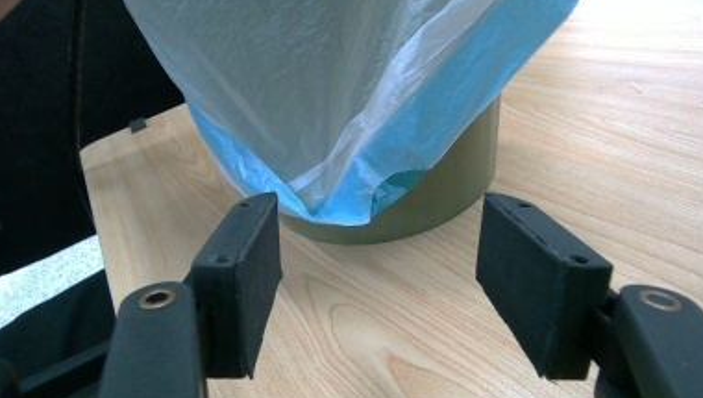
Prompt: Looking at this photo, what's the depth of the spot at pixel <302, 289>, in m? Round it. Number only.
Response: 0.22

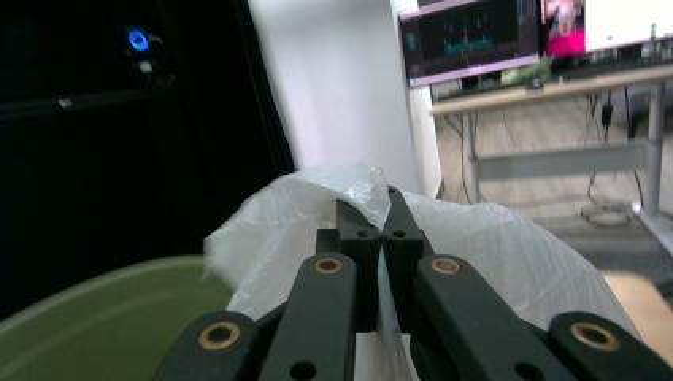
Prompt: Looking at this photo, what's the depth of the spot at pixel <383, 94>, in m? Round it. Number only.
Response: 1.75

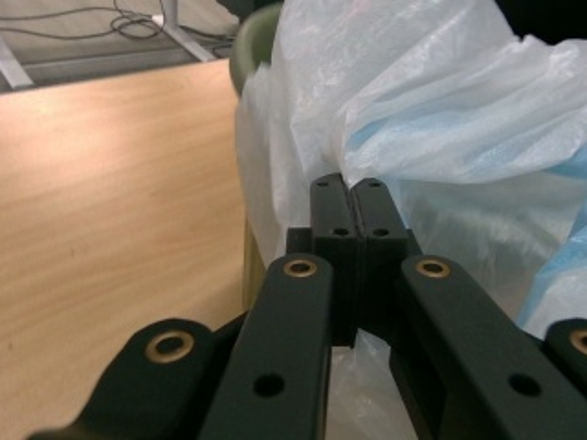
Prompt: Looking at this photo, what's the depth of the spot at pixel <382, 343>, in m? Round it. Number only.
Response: 0.09

